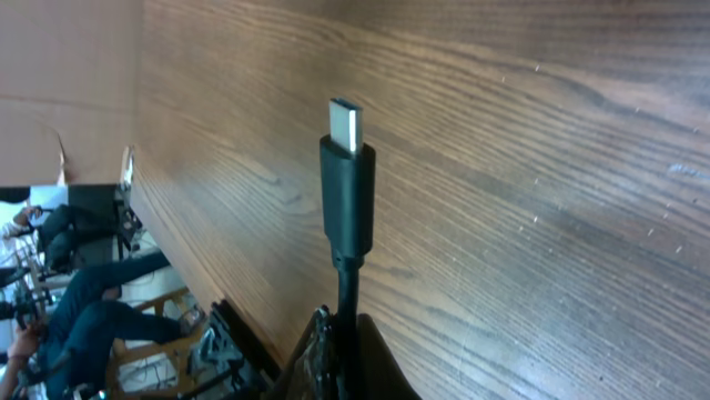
Compute the depth of the point at (372,31) in camera coordinates.
Looks like 28.6 cm.
What is the distance between the camera and the point at (665,73)?
Roughly 17.0 cm from the viewpoint.
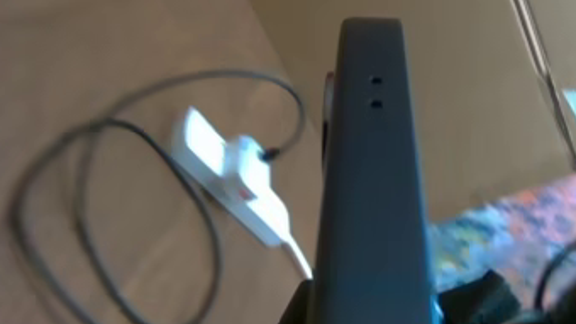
Compute the depth of the point at (476,246) in camera coordinates.
Looks like 114.7 cm.
What is the distance between the camera and the point at (360,312)?
Roughly 6.9 cm from the viewpoint.
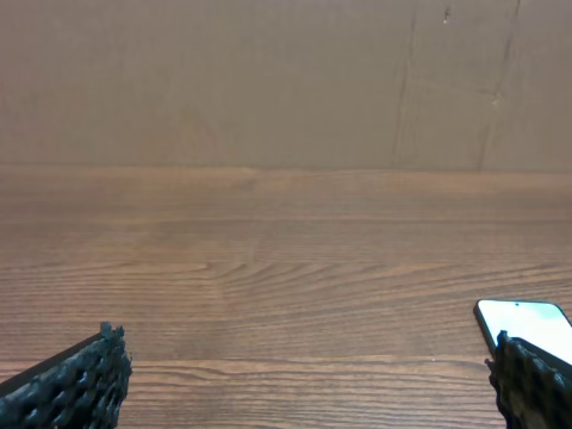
Compute the depth of the point at (476,26) in camera coordinates.
Looks like 51.7 cm.
What is the distance between the camera and the point at (75,286)?
Roughly 37.5 cm from the viewpoint.
